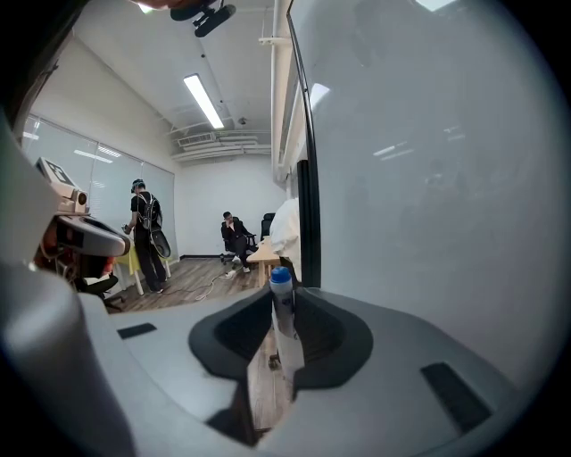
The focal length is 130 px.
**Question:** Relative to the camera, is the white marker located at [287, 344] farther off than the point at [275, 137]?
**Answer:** nope

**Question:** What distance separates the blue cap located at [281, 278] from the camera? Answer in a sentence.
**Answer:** The blue cap located at [281, 278] lies at roughly 0.10 m from the camera.

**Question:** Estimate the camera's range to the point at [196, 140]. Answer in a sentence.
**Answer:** Along the camera's viewing axis, the point at [196, 140] is 2.31 m out.

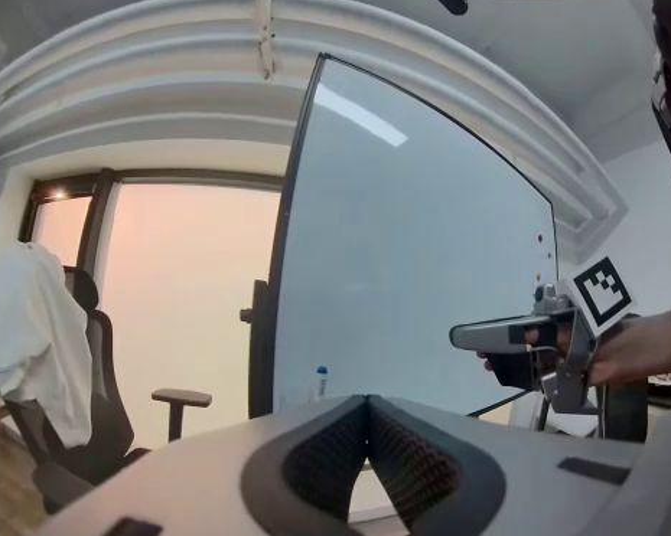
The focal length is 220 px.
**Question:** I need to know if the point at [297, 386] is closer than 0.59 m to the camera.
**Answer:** yep

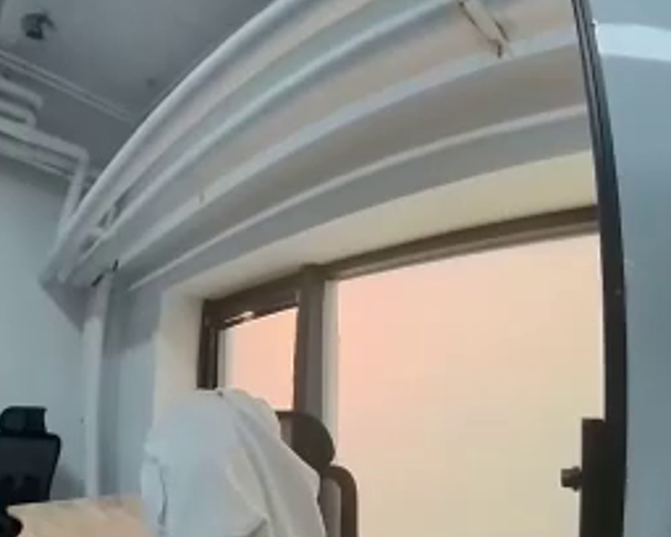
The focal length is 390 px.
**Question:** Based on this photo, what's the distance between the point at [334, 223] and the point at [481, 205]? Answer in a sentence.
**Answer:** The distance from the point at [334, 223] to the point at [481, 205] is 0.48 m.

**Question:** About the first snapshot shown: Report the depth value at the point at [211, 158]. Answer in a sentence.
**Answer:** Looking through the camera, the point at [211, 158] is about 2.91 m away.

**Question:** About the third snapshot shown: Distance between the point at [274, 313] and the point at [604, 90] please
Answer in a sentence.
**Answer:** From the point at [274, 313] to the point at [604, 90] it is 1.68 m.

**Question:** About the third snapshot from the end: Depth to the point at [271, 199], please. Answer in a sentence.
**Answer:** The range from the camera to the point at [271, 199] is 3.11 m.

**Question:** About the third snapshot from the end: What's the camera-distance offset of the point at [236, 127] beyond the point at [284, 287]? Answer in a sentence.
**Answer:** Measured from the camera, the point at [236, 127] sits behind the point at [284, 287] by 2.40 m.

